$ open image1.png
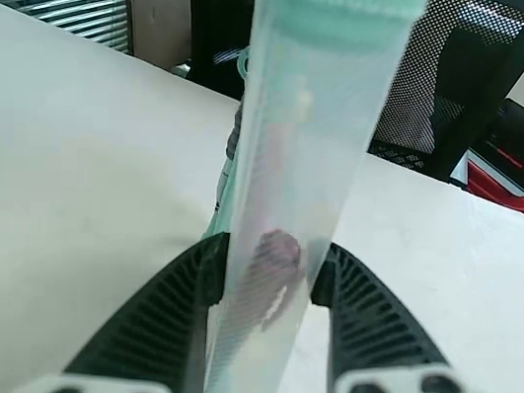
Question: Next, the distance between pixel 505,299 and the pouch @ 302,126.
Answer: 11.0 inches.

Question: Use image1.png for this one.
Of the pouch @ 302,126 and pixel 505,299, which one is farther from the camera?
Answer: Pixel 505,299.

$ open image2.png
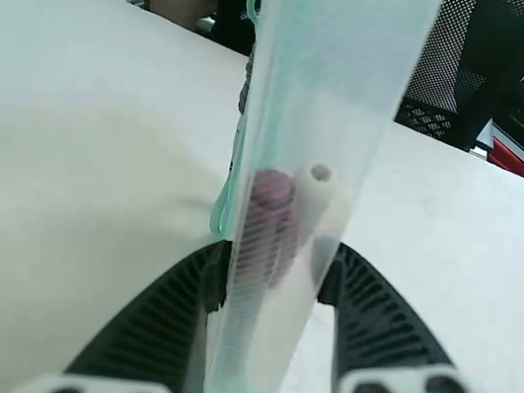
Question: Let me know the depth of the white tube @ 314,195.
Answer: 4.2 inches.

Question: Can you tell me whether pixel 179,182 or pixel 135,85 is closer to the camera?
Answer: Pixel 179,182.

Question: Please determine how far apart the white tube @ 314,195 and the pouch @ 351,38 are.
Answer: 1.5 inches.

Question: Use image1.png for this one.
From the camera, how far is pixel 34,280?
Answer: 9.2 inches.

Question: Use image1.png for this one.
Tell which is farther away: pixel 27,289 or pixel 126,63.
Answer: Pixel 126,63.

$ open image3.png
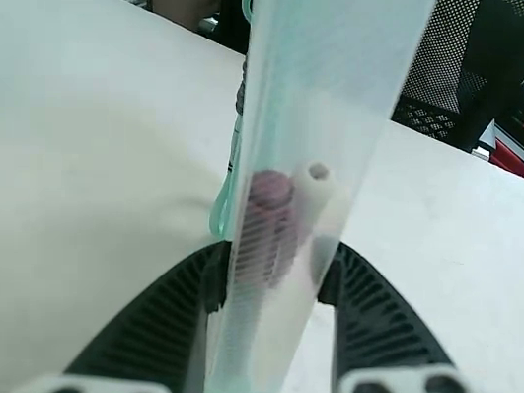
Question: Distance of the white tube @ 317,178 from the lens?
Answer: 4.0 inches.

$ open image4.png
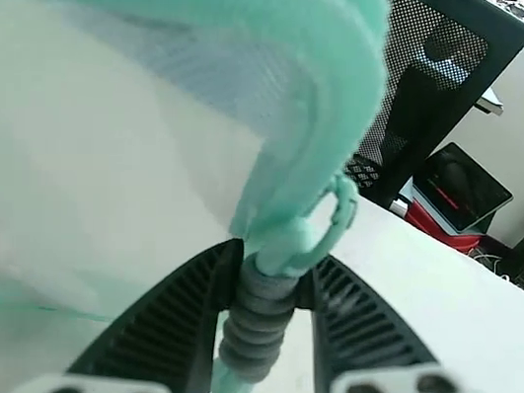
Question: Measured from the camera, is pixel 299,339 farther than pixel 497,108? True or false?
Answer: False.

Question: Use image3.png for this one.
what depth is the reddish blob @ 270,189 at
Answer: 4.1 inches.

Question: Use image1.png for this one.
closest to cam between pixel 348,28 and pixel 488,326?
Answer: Pixel 348,28.

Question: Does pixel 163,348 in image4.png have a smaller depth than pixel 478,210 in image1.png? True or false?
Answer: True.

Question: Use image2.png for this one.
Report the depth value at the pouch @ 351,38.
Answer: 3.3 inches.

